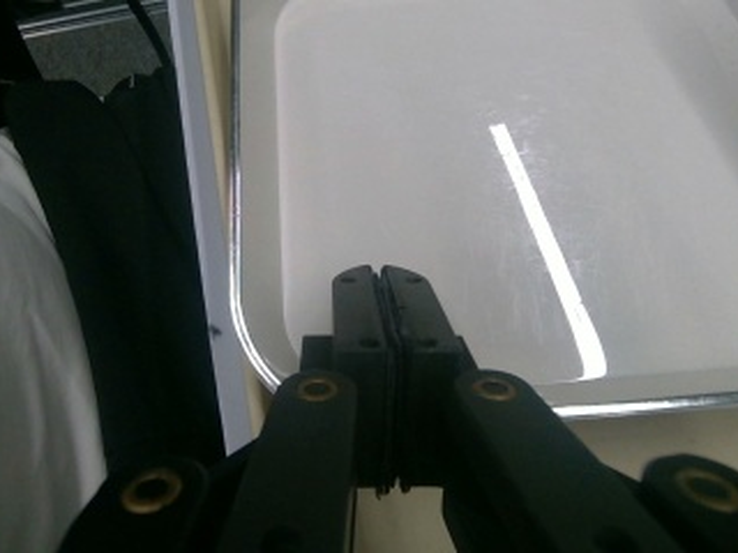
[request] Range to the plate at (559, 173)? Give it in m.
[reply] 0.178 metres
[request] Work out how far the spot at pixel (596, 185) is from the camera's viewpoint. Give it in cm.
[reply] 17.7 centimetres
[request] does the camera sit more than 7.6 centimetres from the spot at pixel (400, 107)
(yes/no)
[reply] yes
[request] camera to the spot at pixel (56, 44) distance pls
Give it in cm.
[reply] 106.7 centimetres
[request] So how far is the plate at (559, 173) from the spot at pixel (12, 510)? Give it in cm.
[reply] 22.5 centimetres
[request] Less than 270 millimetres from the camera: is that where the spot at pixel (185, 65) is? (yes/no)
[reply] yes
